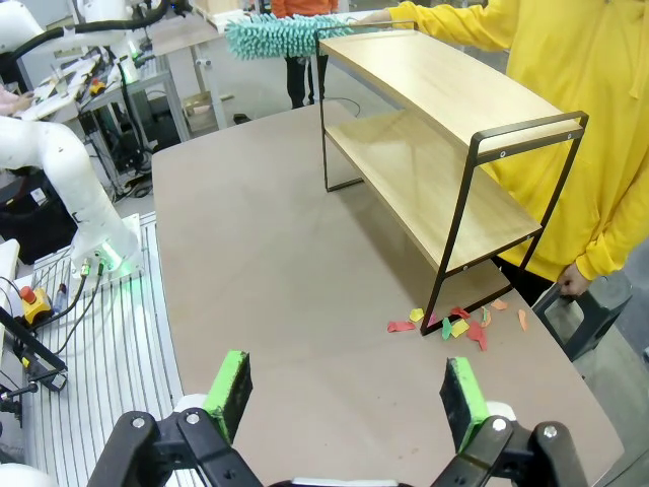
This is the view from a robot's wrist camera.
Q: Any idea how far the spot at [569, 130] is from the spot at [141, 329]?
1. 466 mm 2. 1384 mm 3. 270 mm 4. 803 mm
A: 4
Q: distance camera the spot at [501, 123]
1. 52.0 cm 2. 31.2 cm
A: 2
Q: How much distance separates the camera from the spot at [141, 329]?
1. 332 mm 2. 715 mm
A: 2
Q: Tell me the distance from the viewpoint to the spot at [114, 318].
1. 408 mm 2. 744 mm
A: 2
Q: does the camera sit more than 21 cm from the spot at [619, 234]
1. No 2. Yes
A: 2
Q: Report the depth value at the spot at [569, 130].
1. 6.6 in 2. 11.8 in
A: 2
